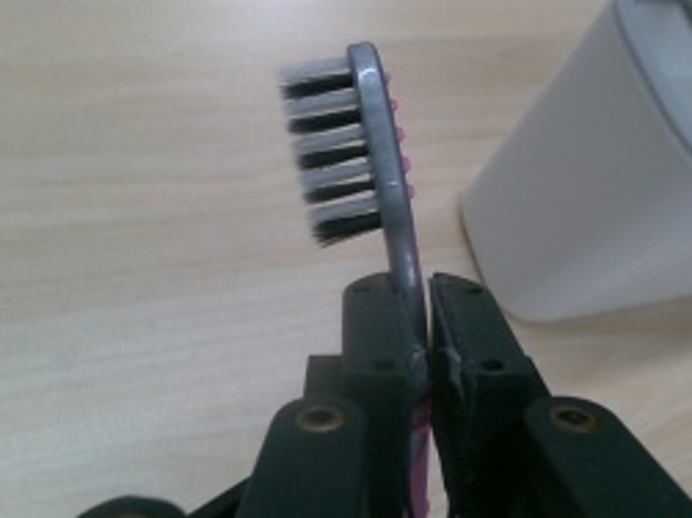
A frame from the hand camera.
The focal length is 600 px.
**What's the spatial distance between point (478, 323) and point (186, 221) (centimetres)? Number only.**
15.9

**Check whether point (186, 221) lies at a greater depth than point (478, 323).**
Yep

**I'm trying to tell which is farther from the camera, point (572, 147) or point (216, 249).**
point (216, 249)

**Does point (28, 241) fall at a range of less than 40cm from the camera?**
Yep

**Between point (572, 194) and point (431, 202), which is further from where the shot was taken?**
point (431, 202)

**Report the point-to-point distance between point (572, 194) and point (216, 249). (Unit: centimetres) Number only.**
12.6

